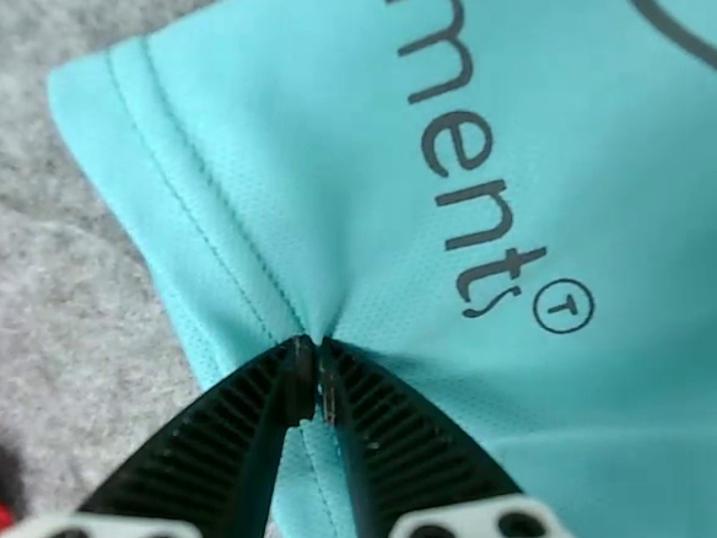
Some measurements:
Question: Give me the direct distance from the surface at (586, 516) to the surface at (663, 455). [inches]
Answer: They're about 1 inch apart.

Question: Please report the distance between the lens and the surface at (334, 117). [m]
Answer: It's about 0.11 metres away.

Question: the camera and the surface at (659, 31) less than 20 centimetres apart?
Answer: Yep

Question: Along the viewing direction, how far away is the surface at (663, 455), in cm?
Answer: The surface at (663, 455) sits about 13 centimetres away.

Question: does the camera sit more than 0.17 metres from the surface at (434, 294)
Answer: Nope

